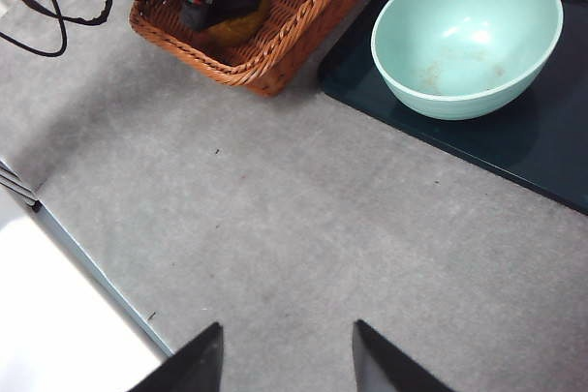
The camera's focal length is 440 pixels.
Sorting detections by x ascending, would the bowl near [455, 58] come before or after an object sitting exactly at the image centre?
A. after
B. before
A
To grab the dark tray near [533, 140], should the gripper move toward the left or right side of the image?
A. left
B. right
B
